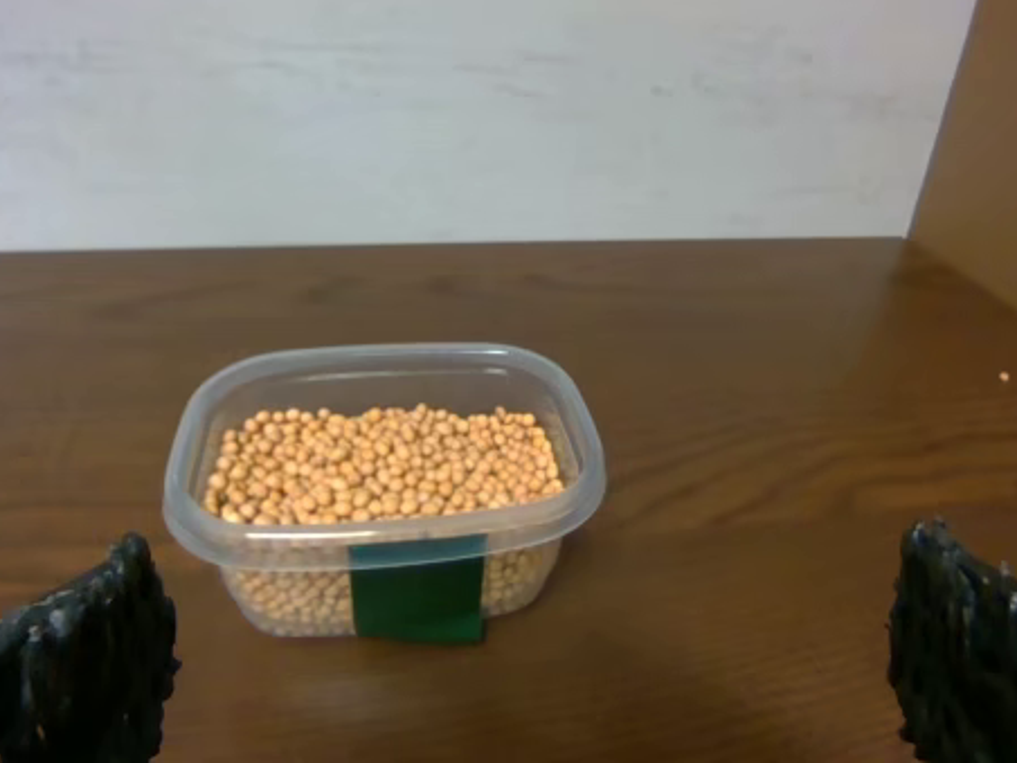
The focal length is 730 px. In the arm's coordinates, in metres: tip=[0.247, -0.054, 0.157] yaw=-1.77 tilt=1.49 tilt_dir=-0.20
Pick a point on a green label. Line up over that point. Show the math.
Green label: pixel (417, 597)
Spot straight below the gripper: below the image
Offset right in the image ~ -0.031 m
Offset up in the image ~ 0.119 m
Image right, in the arm's axes = (cos(yaw), sin(yaw)) = (cos(-1.77), sin(-1.77)) = (-0.198, -0.980)
Image up, in the arm's axes = (-sin(yaw), cos(yaw)) = (0.980, -0.198)
Move = offset right * image right + offset up * image up = -0.031 * (-0.198, -0.980) + 0.119 * (0.980, -0.198) = (0.123, 0.007) m
Target = tip + move = (0.247, -0.054) + (0.123, 0.007) = (0.370, -0.047) m
Length of the move = sqrt(0.123**2 + 0.007**2) = 0.123 m
Lined up to begin with (within 0.02 m)? 0.123 >= 0.02, so no
